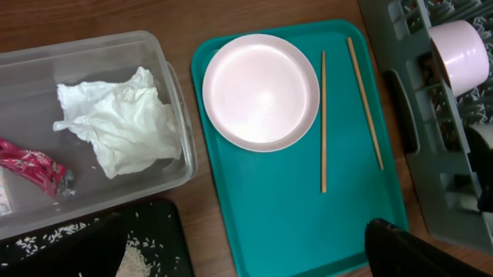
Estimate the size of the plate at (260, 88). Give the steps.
True size ≈ 18.8 cm
Opposite edges: (218, 50), (303, 135)
Size in pixels = √((303 − 218)² + (135 − 50)²) = 120 px
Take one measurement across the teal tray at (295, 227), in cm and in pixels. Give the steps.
True size ≈ 30.6 cm
Opposite edges: (213, 170), (386, 131)
Size in pixels = √((386 − 213)² + (170 − 131)²) = 177 px
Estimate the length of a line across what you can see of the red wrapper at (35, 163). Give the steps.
True size ≈ 3.9 cm
Opposite edges: (26, 179), (42, 153)
Size in pixels = √((42 − 26)² + (179 − 153)²) = 31 px
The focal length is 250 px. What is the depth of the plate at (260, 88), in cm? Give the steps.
Distance = focal length × true size ÷ size in pixels = 250 × 18.8 ÷ 120 = 39.2 cm
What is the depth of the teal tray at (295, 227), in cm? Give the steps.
Distance = focal length × true size ÷ size in pixels = 250 × 30.6 ÷ 177 = 43.2 cm
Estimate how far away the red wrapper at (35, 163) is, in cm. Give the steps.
Distance = focal length × true size ÷ size in pixels = 250 × 3.9 ÷ 31 = 31.5 cm
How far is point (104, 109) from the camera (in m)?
0.340
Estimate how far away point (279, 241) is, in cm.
40.2
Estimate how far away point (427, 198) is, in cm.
43.1
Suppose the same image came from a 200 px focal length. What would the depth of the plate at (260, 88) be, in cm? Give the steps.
Distance = focal length × true size ÷ size in pixels = 200 × 18.8 ÷ 120 = 31.3 cm
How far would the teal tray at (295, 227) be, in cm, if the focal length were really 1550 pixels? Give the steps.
Distance = focal length × true size ÷ size in pixels = 1550 × 30.6 ÷ 177 = 268.0 cm
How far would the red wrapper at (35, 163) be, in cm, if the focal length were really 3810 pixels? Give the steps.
Distance = focal length × true size ÷ size in pixels = 3810 × 3.9 ÷ 31 = 479.3 cm
